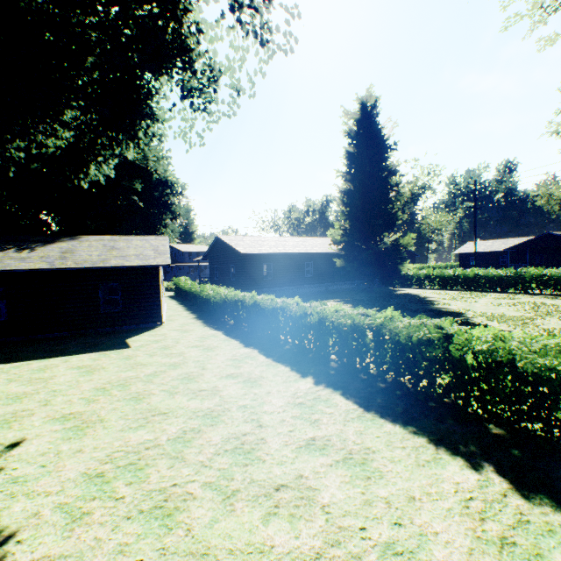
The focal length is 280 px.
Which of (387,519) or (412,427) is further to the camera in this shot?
(412,427)

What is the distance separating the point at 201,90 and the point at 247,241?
17540 millimetres

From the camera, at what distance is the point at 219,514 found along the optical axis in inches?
146

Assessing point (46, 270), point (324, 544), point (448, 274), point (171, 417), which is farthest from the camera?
point (448, 274)

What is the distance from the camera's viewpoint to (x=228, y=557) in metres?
3.15

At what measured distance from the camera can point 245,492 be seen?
407 cm

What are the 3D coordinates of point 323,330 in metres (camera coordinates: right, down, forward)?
(1.36, 1.58, 8.80)

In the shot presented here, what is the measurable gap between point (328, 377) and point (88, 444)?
572 centimetres

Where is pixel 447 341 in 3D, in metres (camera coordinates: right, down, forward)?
(3.67, 1.34, 6.16)

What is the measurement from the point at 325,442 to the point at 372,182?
2719 centimetres

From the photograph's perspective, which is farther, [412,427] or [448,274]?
[448,274]

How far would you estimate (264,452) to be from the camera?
4914 millimetres

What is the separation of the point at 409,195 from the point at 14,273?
58.6m

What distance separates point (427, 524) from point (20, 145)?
23.5 metres

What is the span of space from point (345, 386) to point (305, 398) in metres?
1.28

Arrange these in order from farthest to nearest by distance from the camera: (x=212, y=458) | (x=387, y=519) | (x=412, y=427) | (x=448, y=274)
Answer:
(x=448, y=274) → (x=412, y=427) → (x=212, y=458) → (x=387, y=519)

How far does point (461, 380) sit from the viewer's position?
548cm

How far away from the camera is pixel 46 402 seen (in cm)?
717

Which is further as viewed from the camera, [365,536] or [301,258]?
[301,258]

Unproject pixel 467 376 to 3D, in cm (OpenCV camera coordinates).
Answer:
(356, 182, 533)

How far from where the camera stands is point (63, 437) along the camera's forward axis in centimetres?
560

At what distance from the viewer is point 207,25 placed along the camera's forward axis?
10.0 m

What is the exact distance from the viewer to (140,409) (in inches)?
260
